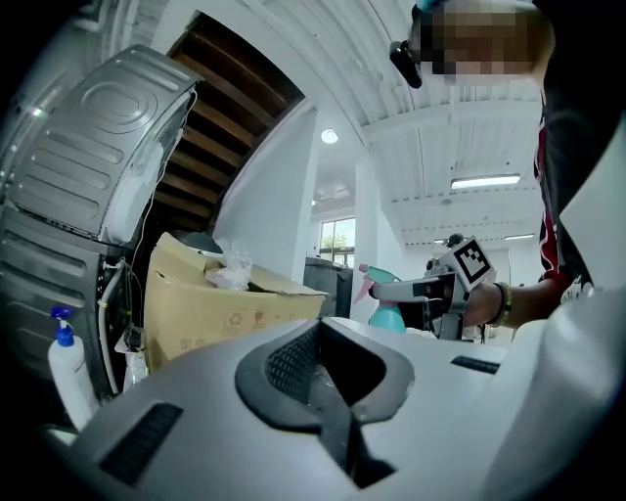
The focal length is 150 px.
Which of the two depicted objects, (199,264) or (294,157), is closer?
(199,264)

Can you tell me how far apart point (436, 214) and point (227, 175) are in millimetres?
4529

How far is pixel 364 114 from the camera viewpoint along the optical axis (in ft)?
4.284

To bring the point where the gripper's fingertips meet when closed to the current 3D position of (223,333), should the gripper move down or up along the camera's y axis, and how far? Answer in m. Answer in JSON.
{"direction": "down", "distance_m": 0.150}

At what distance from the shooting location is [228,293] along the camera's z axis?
0.305 m

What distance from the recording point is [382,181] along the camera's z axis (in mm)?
2315

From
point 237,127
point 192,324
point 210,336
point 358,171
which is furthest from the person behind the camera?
point 358,171

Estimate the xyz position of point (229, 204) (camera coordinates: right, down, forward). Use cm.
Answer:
(-116.5, -60.3, 181.2)

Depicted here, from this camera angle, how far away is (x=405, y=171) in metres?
2.054

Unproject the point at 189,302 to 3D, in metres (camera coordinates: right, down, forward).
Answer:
(-0.260, 0.114, 0.242)

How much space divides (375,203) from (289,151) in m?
1.023

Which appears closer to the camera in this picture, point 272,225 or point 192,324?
point 192,324

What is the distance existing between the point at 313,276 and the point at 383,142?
1.949m

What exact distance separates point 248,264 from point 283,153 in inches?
47.05

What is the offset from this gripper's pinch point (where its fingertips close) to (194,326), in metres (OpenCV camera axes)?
(-0.269, 0.116, 0.135)

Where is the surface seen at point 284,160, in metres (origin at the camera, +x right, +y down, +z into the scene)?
(-0.267, -0.762, 1.168)

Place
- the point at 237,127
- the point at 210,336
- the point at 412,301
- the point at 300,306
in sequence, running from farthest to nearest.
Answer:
the point at 237,127
the point at 300,306
the point at 210,336
the point at 412,301

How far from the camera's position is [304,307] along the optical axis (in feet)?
1.622

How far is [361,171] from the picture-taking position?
5.585 feet

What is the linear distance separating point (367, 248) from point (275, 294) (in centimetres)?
124.6

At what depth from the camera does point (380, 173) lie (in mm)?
2107

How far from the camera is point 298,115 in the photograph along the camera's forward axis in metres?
1.303

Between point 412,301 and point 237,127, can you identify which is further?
point 237,127

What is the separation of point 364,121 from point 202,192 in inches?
83.18

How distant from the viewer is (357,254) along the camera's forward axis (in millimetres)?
1509

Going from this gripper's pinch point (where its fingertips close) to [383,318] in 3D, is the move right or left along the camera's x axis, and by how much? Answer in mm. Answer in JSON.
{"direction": "right", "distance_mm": 100}

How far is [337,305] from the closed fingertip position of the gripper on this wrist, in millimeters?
1466
